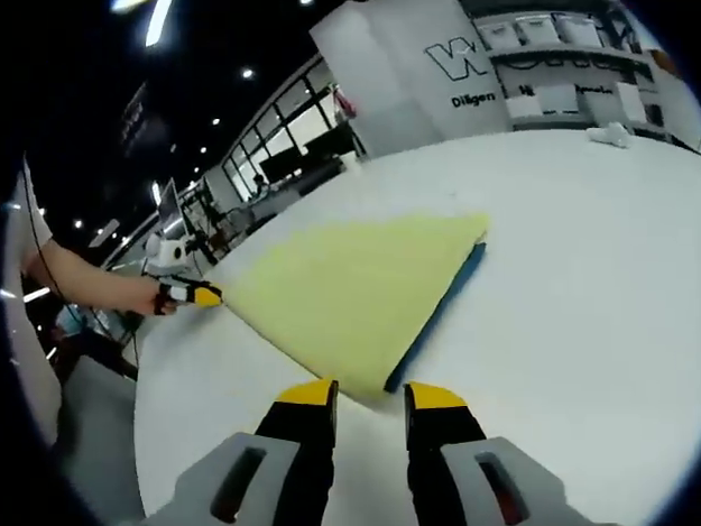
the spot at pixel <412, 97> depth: 1972 millimetres
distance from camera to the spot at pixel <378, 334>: 160 millimetres
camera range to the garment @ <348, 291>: 226 millimetres
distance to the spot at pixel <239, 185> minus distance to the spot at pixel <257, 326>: 5298 millimetres
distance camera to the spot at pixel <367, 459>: 94 millimetres
